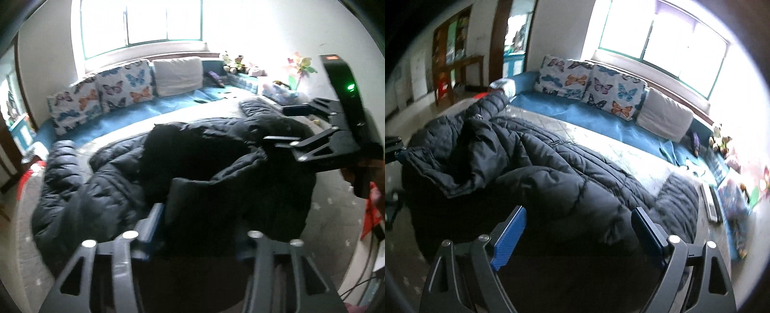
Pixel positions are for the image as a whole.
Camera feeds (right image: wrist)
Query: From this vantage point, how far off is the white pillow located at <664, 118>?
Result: 1302 millimetres.
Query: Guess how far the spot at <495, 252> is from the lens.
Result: 57 millimetres.
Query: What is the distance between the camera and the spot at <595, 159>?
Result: 285 millimetres.
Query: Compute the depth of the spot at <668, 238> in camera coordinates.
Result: 64 millimetres.
